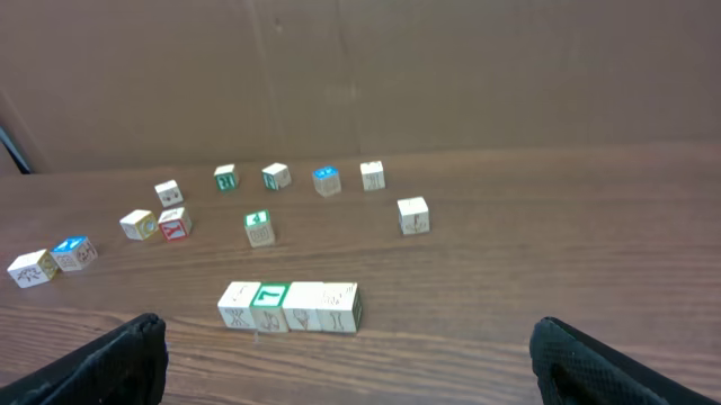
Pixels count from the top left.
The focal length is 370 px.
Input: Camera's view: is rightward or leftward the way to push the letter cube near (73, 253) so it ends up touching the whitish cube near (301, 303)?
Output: rightward
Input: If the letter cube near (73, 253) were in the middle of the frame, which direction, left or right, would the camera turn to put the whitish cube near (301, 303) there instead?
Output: right
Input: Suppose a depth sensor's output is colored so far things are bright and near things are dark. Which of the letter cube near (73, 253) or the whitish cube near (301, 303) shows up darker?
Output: the whitish cube
